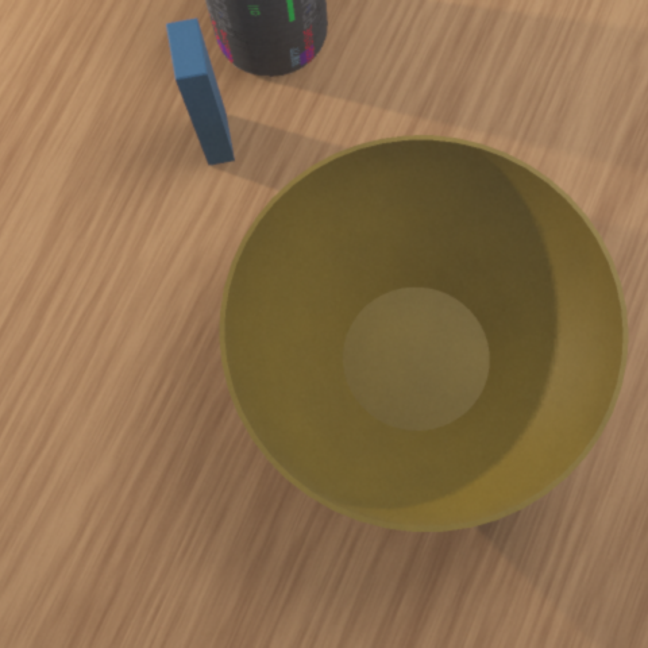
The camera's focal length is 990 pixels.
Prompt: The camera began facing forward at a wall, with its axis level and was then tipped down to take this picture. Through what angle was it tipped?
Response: ~75 degrees

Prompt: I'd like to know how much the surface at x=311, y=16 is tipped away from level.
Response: ~90 degrees

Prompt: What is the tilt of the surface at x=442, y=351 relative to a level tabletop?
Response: ~0 degrees

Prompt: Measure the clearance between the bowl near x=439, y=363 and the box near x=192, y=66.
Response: ~7 centimetres

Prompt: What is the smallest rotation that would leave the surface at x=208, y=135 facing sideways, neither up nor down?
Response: ~0 degrees

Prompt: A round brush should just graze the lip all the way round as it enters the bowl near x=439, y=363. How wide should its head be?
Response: ~21 centimetres

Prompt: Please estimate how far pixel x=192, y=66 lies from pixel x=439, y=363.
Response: ~22 centimetres

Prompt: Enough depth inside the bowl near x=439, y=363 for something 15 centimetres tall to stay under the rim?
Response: Nope

